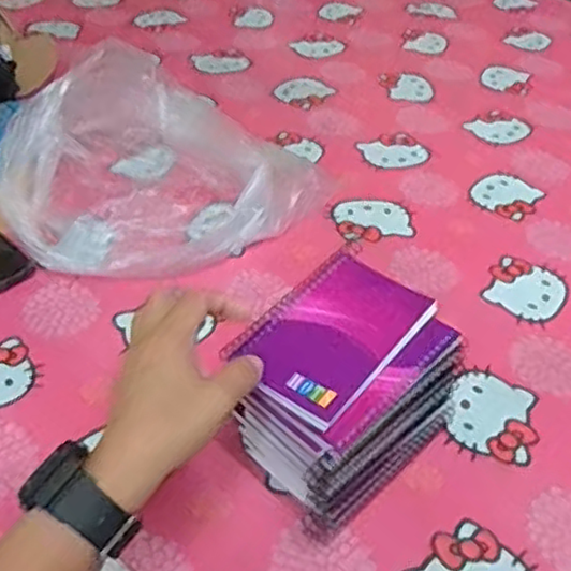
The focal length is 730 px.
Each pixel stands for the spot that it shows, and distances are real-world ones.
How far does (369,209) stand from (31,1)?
0.75 m

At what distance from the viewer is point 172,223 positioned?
0.73 m

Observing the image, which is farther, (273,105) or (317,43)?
(317,43)

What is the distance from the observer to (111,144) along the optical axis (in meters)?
0.83

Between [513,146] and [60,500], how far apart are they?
698 mm

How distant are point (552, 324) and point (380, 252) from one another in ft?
0.57

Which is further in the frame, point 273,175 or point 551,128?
point 551,128

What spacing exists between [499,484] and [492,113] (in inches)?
22.07

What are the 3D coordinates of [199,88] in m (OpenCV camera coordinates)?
(-0.116, -0.264, 0.968)

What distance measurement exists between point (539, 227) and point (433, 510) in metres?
0.36

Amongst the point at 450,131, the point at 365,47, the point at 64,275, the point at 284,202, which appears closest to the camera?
the point at 64,275

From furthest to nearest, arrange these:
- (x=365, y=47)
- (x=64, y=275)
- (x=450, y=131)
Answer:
(x=365, y=47) > (x=450, y=131) > (x=64, y=275)

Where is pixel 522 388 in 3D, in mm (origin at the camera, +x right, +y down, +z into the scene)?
(192, 83, 597)

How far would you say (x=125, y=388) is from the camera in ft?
1.35

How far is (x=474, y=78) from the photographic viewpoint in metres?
1.02

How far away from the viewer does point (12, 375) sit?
0.60 meters

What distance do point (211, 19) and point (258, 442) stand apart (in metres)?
0.82

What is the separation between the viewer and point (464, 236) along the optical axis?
29.21 inches

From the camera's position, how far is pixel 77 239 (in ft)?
2.34

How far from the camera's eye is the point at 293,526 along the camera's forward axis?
19.91 inches

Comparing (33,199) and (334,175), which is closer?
(33,199)

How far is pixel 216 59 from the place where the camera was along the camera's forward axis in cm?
102.7

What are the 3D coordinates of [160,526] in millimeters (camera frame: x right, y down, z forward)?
(-84, 161, 501)
